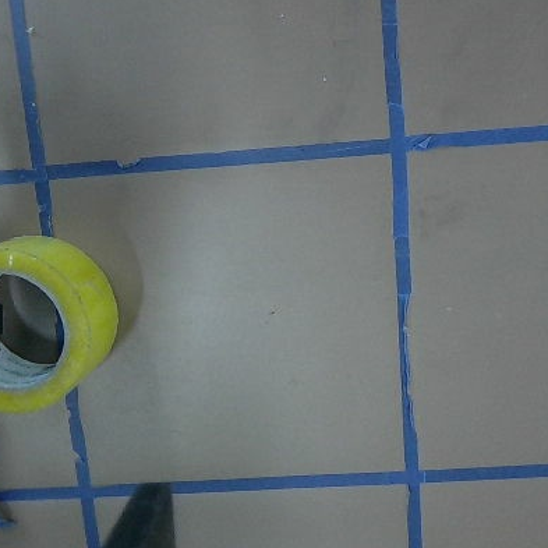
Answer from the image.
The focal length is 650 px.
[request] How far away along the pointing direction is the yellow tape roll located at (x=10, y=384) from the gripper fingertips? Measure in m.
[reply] 0.269 m along the approach axis.
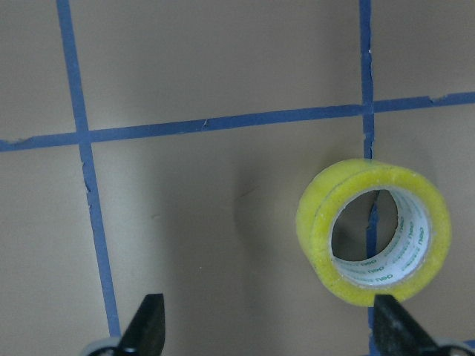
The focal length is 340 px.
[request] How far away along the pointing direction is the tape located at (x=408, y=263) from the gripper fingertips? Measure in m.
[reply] 0.119 m along the approach axis.
